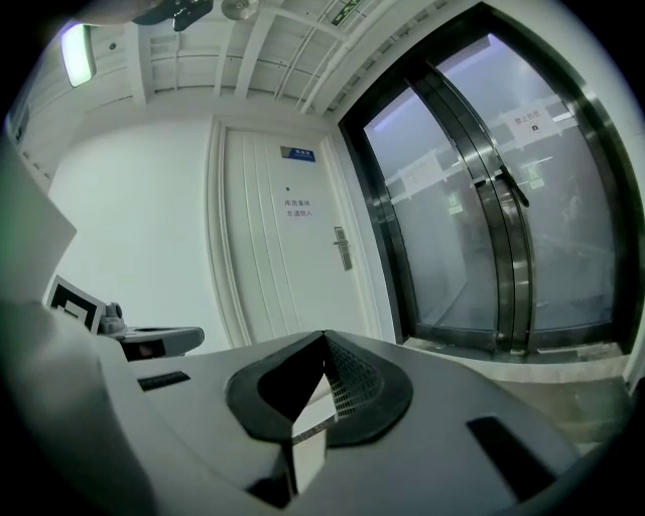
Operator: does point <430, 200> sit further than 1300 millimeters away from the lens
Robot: No
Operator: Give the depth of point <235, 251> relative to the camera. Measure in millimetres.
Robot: 768
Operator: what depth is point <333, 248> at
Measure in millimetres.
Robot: 1090
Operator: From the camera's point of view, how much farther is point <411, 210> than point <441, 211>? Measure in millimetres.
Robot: 196
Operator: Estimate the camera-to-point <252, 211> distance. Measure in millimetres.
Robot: 842
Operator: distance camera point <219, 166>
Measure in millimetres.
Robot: 726
